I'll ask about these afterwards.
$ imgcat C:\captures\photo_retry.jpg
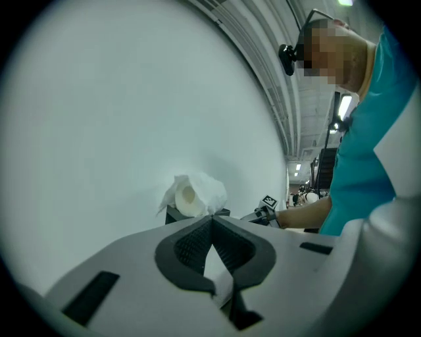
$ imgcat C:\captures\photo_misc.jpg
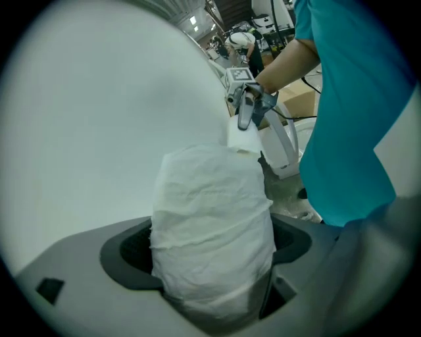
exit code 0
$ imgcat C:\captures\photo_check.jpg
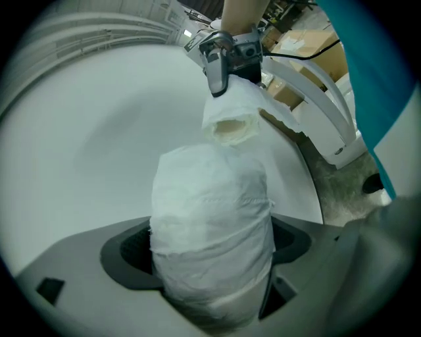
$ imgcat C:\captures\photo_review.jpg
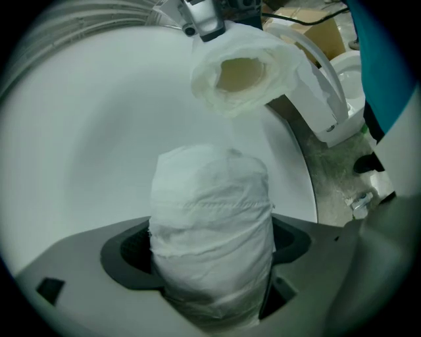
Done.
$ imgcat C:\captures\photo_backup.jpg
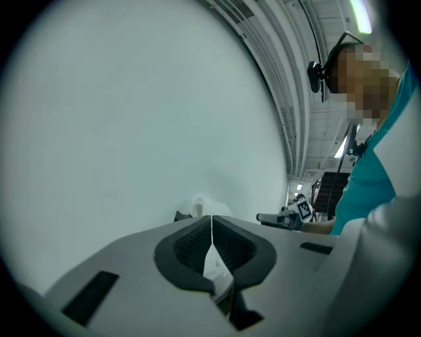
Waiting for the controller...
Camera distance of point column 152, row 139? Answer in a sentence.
The depth of point column 152, row 139 is 8.0 inches.

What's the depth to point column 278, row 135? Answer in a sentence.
In camera coordinates, point column 278, row 135 has a depth of 58.5 inches.

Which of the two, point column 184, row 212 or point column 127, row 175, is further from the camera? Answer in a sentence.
Comparing how far point column 184, row 212 and point column 127, row 175 are from the camera, the farther is point column 184, row 212.

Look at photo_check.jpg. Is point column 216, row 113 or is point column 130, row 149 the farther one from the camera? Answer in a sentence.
As for point column 216, row 113 and point column 130, row 149, the farther away is point column 130, row 149.

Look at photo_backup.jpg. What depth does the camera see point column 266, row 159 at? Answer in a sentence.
Seen from the camera, point column 266, row 159 lies at a depth of 33.6 inches.

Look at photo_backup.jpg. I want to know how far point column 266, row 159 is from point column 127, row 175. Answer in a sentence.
The distance of point column 266, row 159 from point column 127, row 175 is about 38.2 inches.

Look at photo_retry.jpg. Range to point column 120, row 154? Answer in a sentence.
Point column 120, row 154 lies at roughly 6.6 inches from the camera.

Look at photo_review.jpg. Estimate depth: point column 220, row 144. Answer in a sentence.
Looking through the camera, point column 220, row 144 is about 8.9 inches away.

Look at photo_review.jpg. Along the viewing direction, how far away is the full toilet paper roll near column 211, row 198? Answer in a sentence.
From where the picture was taken, the full toilet paper roll near column 211, row 198 is about 2.7 inches away.

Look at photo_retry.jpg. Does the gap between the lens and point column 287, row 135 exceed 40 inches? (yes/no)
yes

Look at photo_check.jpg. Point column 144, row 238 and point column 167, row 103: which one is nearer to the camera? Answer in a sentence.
Of point column 144, row 238 and point column 167, row 103, the one in front from the camera's view is point column 144, row 238.

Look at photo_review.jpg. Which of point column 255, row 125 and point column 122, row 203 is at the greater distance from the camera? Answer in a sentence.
Between point column 255, row 125 and point column 122, row 203, the object deeper in the scene is point column 255, row 125.

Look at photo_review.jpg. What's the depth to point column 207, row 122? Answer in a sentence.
Along the camera's viewing axis, point column 207, row 122 is 9.3 inches out.

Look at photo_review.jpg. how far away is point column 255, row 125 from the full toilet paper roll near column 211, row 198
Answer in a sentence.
Point column 255, row 125 lies at a distance from the full toilet paper roll near column 211, row 198 of about 12.9 inches.

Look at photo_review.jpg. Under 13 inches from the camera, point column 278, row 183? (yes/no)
yes

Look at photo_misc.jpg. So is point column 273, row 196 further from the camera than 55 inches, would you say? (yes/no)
no

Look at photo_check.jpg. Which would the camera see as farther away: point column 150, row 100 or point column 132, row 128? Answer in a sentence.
Comparing point column 150, row 100 with point column 132, row 128, the object at greater depth is point column 150, row 100.

